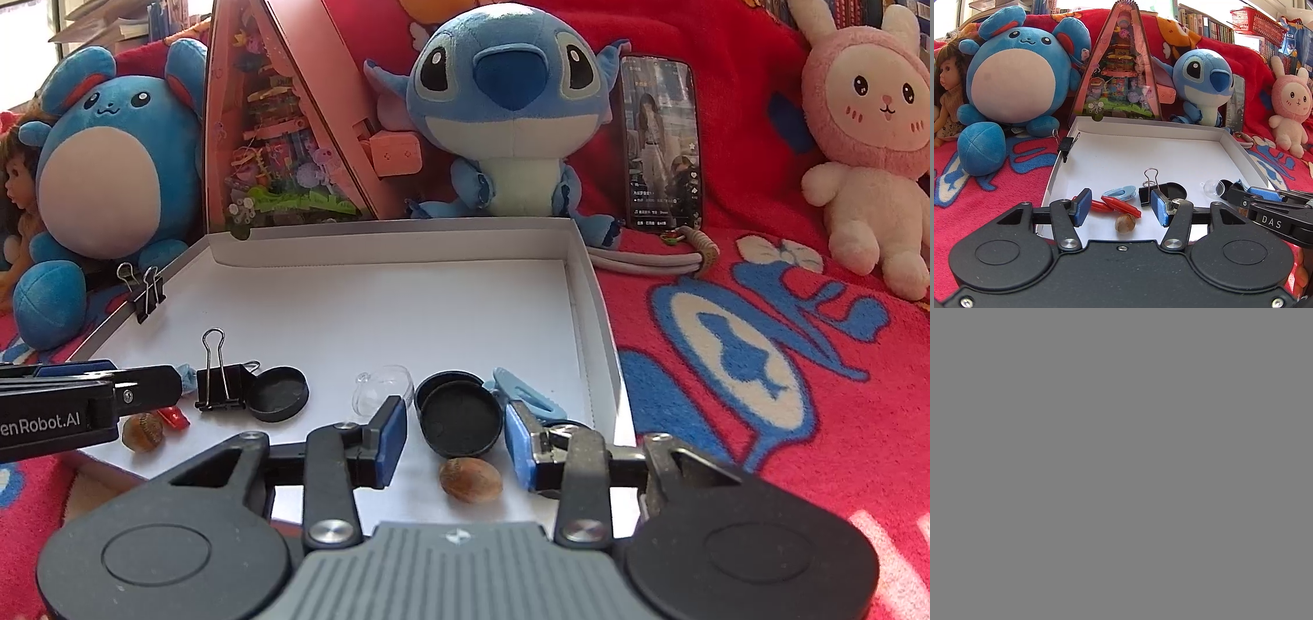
**How far away from the viewer does the nut at (1124, 223) sit?
(a) 8.1 centimeters
(b) 4.1 centimeters
(c) 15.8 centimeters**
c

**Which is closer to where the photo was taken from, the point at (1114, 246) or the point at (1105, 76)?
(a) the point at (1114, 246)
(b) the point at (1105, 76)**
a

**Quick sanity check: the point at (1176, 69) more than 70 centimeters out from the camera?
(a) Yes
(b) No**
b

